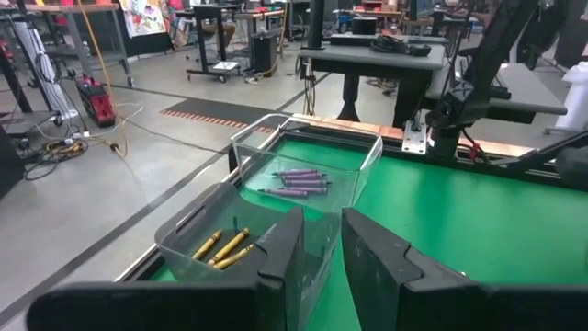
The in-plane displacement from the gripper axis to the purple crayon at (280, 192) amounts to 4.1 cm left and 17.2 cm down.
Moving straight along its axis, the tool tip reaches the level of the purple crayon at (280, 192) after 39.9 cm.
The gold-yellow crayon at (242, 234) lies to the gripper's left.
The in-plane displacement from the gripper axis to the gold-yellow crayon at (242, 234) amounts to 9.2 cm left and 18.7 cm down.
